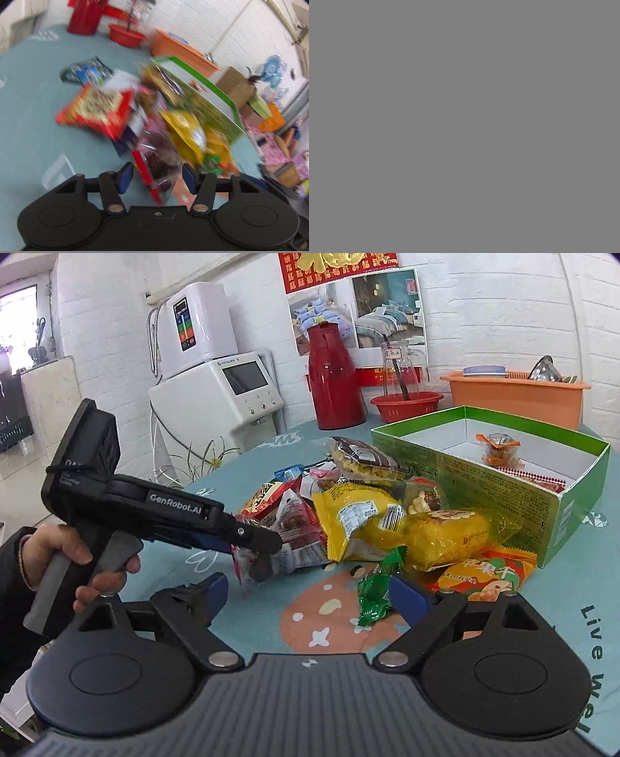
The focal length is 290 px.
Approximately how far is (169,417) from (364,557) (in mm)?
942

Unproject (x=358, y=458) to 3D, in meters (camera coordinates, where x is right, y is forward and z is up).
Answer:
(0.048, 0.285, 0.046)

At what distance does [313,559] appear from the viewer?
0.260 m

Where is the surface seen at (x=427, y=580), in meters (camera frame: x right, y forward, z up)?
(0.085, 0.194, -0.055)

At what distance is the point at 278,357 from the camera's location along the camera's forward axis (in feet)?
2.838

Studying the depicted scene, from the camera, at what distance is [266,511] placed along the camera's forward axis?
12.21 inches

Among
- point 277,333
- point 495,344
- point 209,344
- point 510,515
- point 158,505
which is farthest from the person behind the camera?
point 277,333

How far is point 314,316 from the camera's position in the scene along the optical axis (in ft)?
2.376

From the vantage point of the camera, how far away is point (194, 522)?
0.556 feet

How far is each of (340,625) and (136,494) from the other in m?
0.166

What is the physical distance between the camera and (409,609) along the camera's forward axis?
0.360 ft

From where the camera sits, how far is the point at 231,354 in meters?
0.822

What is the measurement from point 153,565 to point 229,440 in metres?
0.570

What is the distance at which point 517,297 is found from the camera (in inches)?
17.17

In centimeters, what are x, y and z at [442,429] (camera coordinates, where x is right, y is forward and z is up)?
(21.7, 43.1, 12.2)

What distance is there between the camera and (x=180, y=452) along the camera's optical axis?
97.3 cm

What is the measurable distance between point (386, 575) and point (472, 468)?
0.133 meters

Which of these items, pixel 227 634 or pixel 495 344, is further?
pixel 495 344

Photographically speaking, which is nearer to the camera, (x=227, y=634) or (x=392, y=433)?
(x=227, y=634)

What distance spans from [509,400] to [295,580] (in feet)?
1.546

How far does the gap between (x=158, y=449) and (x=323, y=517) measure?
3.428ft

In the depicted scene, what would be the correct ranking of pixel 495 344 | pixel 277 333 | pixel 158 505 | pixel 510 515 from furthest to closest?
pixel 277 333, pixel 495 344, pixel 510 515, pixel 158 505

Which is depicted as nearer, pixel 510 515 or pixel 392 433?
pixel 510 515
